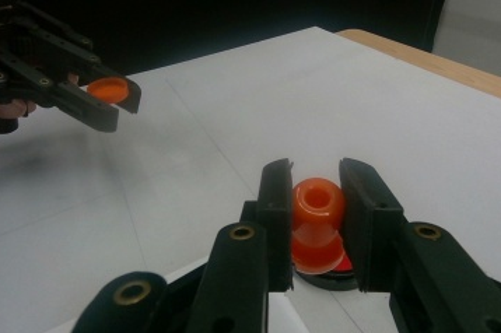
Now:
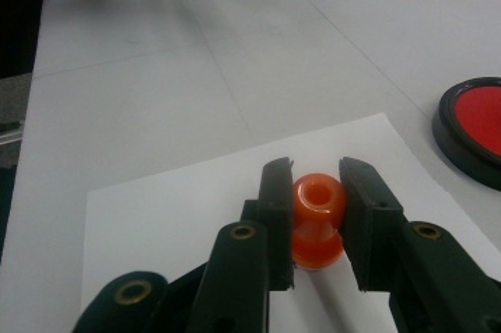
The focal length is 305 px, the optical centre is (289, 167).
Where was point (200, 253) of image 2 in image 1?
out of view
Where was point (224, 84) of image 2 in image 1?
[132, 227]
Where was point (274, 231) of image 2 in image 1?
on the gripper
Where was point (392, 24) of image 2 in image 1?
[270, 148]
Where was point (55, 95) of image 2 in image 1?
out of view
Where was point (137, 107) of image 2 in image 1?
[59, 260]
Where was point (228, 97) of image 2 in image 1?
[134, 239]
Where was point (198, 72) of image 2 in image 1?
[111, 219]
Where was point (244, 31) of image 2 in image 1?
[153, 173]
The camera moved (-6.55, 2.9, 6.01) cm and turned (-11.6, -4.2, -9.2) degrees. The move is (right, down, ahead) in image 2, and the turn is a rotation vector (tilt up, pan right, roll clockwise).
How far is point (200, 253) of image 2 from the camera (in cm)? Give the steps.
In image 1: out of view, so can't triangulate
Depth by eye ≈ 11.6 cm
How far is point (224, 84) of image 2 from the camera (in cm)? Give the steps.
In image 1: (132, 227)
Lens distortion: small
With the camera's turn undone = (132, 227) rotated by (11.6, 4.2, 9.2) degrees = (158, 141)
Disparity in x = 158 - 224 = -66 px
Pixels from centre = 158 - 289 = -131 px
Depth = (focal length · move right - pixels from centre · move ahead) / disparity = (305 · (-6.55) - (-131) · 6.01) / (-66) = (-1997.75 - (-787.31)) / (-66) = -1210.44 / (-66) = 18.3 cm
